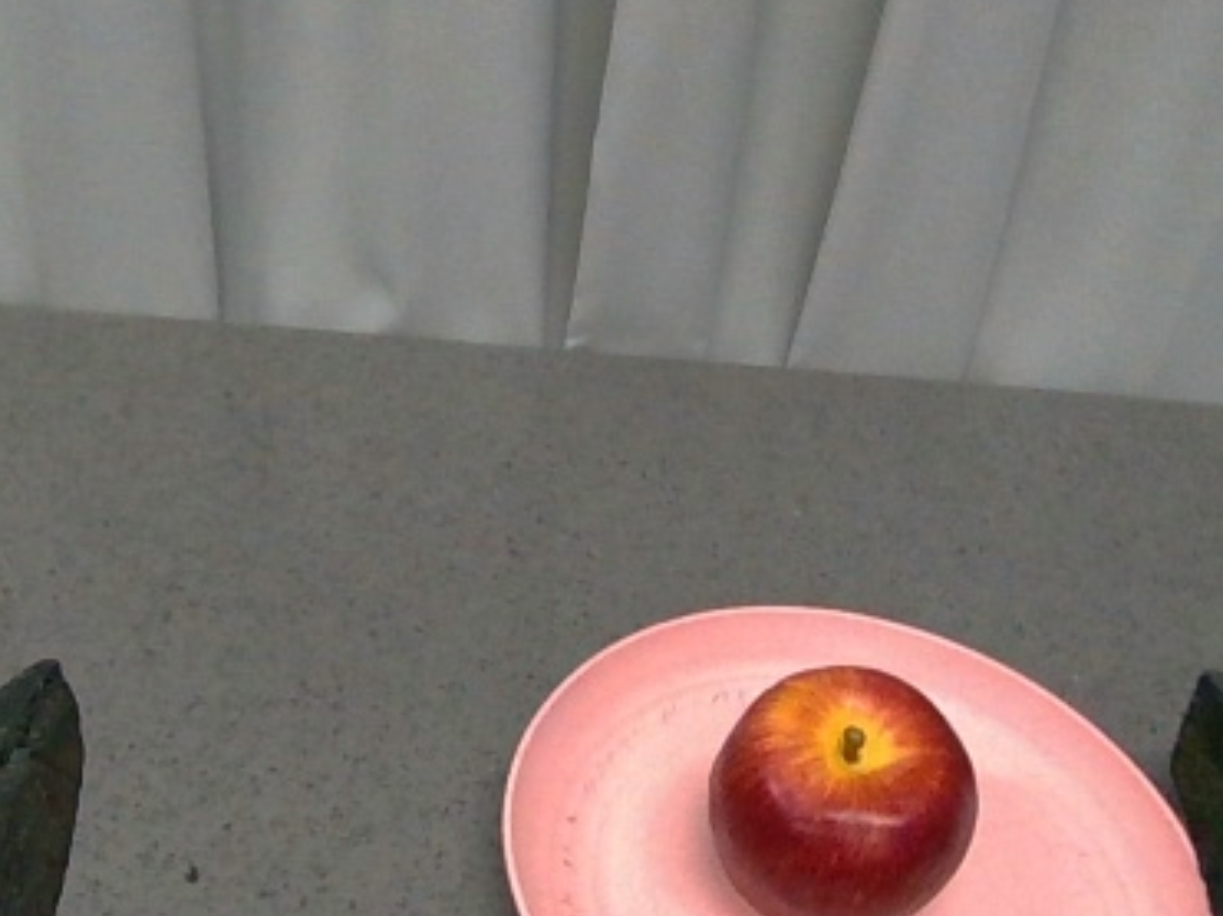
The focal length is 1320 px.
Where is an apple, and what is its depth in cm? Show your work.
Pixel: (845, 799)
Edge pixels: (745, 897), (934, 708)
Span in pixels = √((934 − 745)² + (897 − 708)²) = 267 px
Physical span ≈ 8.1 cm
Depth = focal length × physical span ÷ span in pixels = 1320 × 8.1 ÷ 267 = 40.0 cm
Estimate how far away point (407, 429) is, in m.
0.67
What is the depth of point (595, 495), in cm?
62.9
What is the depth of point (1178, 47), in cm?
63.8
